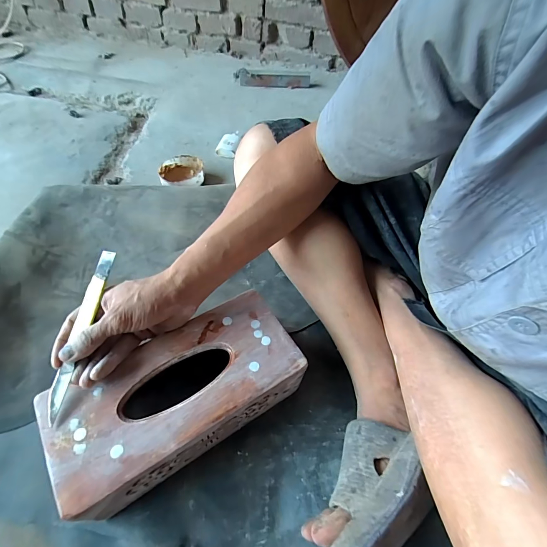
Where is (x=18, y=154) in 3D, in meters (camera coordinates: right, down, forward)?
(-0.600, -0.280, 0.736)

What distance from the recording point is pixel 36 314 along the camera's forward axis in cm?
46.8

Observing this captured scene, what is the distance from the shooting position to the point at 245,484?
0.358 m

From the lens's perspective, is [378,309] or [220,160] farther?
[220,160]

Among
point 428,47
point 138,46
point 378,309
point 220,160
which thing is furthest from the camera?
point 138,46

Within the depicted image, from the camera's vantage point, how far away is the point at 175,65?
1044 mm

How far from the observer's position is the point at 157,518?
13.30 inches

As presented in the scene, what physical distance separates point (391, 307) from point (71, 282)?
0.491 meters

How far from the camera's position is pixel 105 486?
27.7cm

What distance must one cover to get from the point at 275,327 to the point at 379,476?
18.3cm

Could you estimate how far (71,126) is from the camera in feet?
2.678

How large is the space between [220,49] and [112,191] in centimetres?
80.4

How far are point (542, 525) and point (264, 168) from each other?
1.197 feet

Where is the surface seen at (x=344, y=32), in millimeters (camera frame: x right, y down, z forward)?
(198, -670, 870)

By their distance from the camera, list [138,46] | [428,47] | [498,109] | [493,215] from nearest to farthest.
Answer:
[498,109] < [428,47] < [493,215] < [138,46]

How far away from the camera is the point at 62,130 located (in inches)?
31.67

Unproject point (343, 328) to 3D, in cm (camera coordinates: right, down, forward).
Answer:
(9.3, 7.2, 41.1)

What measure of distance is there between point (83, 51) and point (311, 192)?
1.257 m

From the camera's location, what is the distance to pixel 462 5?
0.576 ft

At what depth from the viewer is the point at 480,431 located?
0.829 ft

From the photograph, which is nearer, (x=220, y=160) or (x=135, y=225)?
(x=135, y=225)

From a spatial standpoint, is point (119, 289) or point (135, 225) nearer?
point (119, 289)

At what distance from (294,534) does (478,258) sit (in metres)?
0.338
